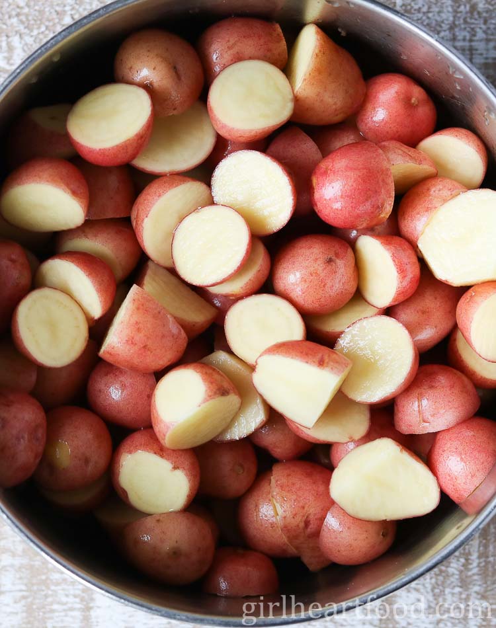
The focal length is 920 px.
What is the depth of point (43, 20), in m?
0.47
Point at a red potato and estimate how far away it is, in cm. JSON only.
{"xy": [302, 508], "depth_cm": 43.6}
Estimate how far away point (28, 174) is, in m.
0.42
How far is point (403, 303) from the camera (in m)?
0.45
